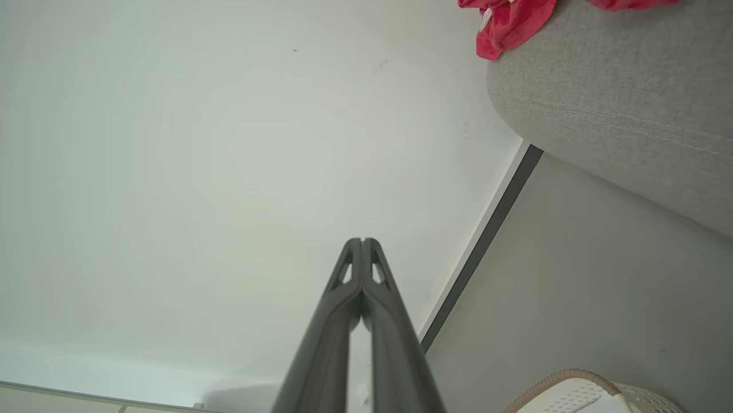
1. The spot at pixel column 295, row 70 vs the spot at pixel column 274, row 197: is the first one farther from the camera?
Nope.
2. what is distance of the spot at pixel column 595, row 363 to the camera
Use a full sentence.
The picture puts the spot at pixel column 595, row 363 at a depth of 45.8 cm.
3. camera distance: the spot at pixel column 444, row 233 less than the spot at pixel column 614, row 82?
Nope.
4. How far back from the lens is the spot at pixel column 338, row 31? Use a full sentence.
The z-distance from the camera to the spot at pixel column 338, row 31 is 50.6 cm.
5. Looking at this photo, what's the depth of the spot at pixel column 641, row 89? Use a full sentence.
The spot at pixel column 641, row 89 is at a depth of 16.5 cm.
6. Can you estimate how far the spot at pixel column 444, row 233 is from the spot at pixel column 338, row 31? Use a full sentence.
Between the spot at pixel column 338, row 31 and the spot at pixel column 444, row 233, the distance is 51.5 cm.
